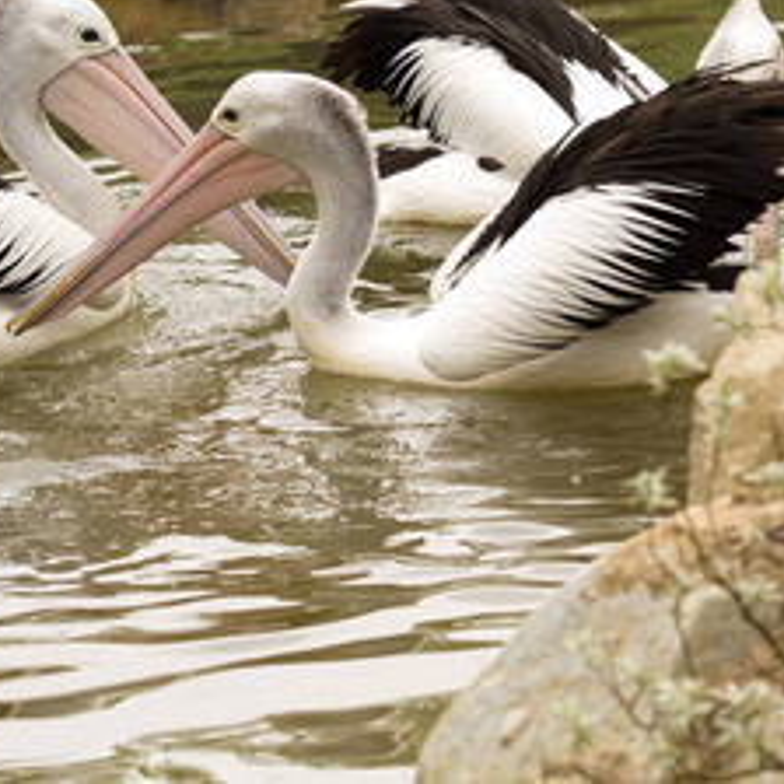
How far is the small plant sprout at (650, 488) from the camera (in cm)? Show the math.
Endpoints: (628, 491), (675, 491)
Physical size: about 5.1 cm
Apparent size = 675 - 628 = 47 px
Focal length: about 4940 px
Distance = focal length * physical size / apparent size = 4940 * 5.1 / 47 = 536.0 cm
